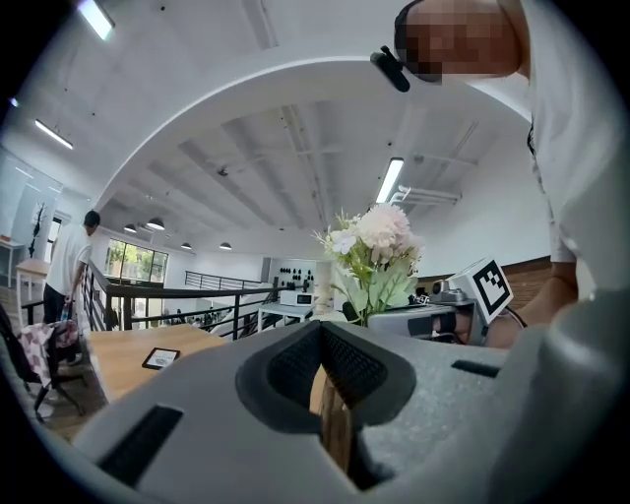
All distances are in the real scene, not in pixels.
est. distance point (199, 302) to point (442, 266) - 11.16 m
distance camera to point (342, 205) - 4.29 m
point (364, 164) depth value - 2.62 m
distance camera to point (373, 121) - 1.70 m
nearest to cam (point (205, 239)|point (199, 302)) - point (205, 239)
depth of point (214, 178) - 3.30 m
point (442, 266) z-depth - 3.03 m
